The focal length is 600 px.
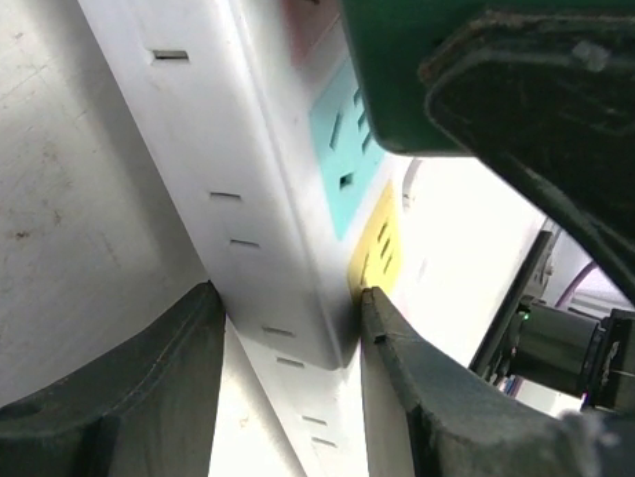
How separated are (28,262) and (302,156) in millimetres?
56

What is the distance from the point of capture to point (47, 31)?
0.337ft

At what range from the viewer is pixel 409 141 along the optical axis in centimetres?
8.7

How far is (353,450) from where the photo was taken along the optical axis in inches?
7.29

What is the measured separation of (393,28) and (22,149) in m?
0.070

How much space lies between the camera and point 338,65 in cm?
11.4

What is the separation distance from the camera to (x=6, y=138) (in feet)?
0.334

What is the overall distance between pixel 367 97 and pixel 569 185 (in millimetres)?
29

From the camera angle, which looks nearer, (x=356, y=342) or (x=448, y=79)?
(x=448, y=79)

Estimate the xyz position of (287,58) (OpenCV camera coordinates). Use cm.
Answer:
(-0.5, -3.0, 9.7)

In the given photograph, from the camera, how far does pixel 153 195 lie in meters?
0.134

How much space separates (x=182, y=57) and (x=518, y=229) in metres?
0.387

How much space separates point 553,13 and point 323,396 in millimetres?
120

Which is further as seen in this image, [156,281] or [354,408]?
[354,408]

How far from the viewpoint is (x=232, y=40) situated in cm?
8.6

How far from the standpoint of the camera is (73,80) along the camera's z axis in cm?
11.0

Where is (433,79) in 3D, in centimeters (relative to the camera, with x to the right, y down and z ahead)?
(1.4, -2.0, 7.4)

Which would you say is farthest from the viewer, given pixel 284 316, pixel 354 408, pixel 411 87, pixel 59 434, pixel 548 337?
pixel 548 337

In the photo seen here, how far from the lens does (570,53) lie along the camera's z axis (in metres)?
0.061

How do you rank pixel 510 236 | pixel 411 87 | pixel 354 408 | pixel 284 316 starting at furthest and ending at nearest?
pixel 510 236 > pixel 354 408 > pixel 284 316 > pixel 411 87

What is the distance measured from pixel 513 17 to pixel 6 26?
80mm

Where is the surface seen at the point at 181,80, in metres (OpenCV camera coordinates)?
(-0.022, -0.025, 0.094)

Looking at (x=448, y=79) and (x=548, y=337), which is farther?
(x=548, y=337)
